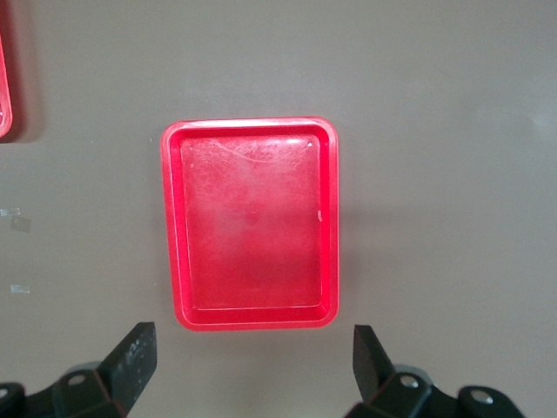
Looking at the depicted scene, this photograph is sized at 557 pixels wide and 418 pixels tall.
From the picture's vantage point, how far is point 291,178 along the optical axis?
53.6 centimetres

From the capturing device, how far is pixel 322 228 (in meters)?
0.55

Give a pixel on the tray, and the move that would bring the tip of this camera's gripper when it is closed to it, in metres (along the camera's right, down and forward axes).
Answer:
(251,236), offset (-0.036, -0.017, 0.387)

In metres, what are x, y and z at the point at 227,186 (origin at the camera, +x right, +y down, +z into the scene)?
(-0.085, -0.038, 0.538)

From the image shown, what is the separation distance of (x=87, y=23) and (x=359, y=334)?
1.916 feet

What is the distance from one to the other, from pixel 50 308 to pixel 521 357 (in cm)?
82.2

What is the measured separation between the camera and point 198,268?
1.829ft

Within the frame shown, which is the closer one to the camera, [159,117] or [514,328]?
[159,117]

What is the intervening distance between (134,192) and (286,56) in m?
0.32

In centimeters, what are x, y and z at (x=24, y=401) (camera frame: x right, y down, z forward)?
(-8.0, 6.0, 10.5)

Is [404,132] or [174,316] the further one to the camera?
[174,316]

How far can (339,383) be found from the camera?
59.4 cm

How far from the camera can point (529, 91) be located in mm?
518

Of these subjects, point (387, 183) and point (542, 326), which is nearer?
point (387, 183)

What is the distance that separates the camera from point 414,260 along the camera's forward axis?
559mm

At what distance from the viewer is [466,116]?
20.59 inches

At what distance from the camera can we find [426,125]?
1.722ft

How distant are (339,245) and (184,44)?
1.291 ft
